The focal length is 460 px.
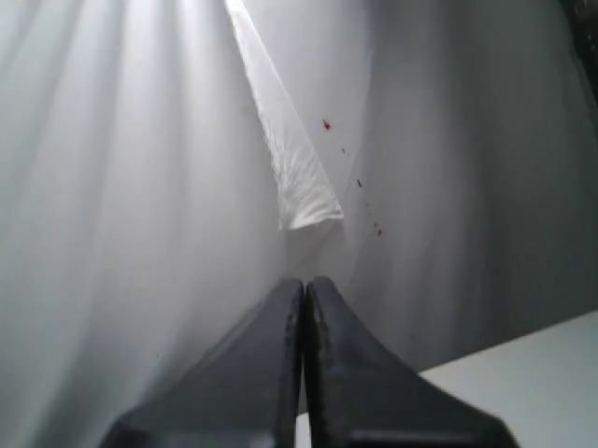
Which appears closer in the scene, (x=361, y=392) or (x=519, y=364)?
(x=361, y=392)

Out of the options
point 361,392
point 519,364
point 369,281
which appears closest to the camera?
point 361,392

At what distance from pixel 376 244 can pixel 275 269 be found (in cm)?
21.2

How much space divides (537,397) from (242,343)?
0.601m

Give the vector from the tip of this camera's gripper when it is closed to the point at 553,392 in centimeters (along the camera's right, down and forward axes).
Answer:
(30.7, 19.2, 44.1)

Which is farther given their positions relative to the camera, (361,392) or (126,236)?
(126,236)

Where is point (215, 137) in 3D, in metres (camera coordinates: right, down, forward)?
(-0.154, -0.128, 0.857)

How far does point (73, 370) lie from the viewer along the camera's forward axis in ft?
3.073

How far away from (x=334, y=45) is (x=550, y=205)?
1.760 ft

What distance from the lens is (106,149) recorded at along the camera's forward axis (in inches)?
33.03

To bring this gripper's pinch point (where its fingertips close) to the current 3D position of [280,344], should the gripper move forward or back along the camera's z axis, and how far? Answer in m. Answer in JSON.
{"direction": "back", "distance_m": 0.038}

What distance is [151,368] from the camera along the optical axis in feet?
3.139

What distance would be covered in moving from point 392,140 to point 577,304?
0.518 m

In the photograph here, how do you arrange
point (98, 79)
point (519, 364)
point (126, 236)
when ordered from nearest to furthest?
point (519, 364) → point (98, 79) → point (126, 236)

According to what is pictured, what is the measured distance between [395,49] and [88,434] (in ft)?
3.294

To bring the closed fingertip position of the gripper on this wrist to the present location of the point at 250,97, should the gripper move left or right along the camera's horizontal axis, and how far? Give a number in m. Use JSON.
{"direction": "left", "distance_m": 0.088}

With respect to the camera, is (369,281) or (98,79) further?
(369,281)

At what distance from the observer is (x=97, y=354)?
3.065 feet

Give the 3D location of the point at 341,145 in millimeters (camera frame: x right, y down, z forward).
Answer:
(83, -118, 886)

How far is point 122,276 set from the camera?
90.0 centimetres

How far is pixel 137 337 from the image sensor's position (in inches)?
36.86

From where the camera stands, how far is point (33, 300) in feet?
2.909

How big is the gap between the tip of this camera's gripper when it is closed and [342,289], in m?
0.856

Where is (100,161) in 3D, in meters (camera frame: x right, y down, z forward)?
(-0.359, -0.081, 0.842)

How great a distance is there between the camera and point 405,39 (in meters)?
0.845

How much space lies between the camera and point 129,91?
820mm

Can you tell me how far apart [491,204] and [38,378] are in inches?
38.28
